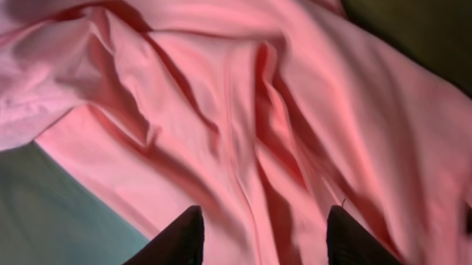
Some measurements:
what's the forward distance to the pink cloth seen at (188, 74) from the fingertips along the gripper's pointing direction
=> approximately 0.146 metres
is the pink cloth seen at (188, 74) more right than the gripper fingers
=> no
